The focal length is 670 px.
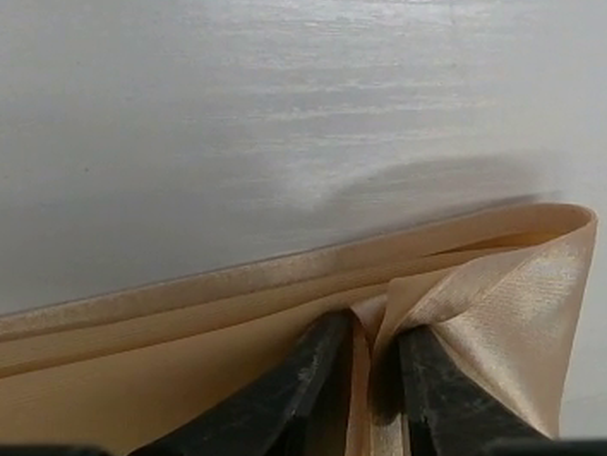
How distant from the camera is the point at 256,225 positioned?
14.3cm

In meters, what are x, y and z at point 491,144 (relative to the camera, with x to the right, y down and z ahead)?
(0.044, -0.020, 0.155)

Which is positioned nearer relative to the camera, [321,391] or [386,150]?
[321,391]

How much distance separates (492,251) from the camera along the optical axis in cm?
16.2

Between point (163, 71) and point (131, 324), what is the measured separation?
2.00 inches

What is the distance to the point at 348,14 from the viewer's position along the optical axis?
0.440 ft

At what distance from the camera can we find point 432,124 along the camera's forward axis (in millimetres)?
148

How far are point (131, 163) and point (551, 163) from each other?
0.099 m

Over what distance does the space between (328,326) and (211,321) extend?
2.7cm

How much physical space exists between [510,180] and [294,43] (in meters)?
0.064

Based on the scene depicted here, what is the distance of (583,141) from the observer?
16.4 centimetres

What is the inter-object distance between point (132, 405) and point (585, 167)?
123 mm

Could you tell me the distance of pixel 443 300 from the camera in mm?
157

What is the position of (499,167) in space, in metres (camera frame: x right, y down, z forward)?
(0.047, -0.015, 0.158)

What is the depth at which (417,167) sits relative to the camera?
0.495 ft

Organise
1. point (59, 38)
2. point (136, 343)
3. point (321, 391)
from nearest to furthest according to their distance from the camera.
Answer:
point (321, 391) < point (59, 38) < point (136, 343)

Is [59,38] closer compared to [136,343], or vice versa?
[59,38]

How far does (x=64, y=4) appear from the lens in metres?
0.119

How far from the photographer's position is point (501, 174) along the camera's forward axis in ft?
0.522

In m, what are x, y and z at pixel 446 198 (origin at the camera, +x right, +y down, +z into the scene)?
(0.034, -0.007, 0.156)

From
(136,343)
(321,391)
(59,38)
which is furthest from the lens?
(136,343)
